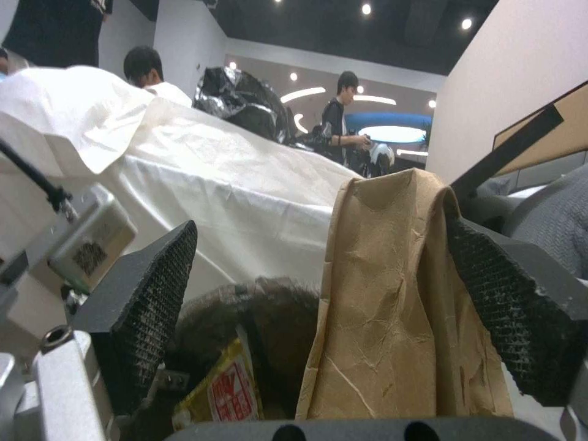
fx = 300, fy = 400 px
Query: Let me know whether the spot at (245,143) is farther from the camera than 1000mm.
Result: No
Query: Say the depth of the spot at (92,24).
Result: 125.3cm
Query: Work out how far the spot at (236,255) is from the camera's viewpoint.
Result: 47.3cm
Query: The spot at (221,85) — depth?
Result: 85.6cm
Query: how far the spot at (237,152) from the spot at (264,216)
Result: 28.2cm
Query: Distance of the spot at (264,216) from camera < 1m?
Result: Yes
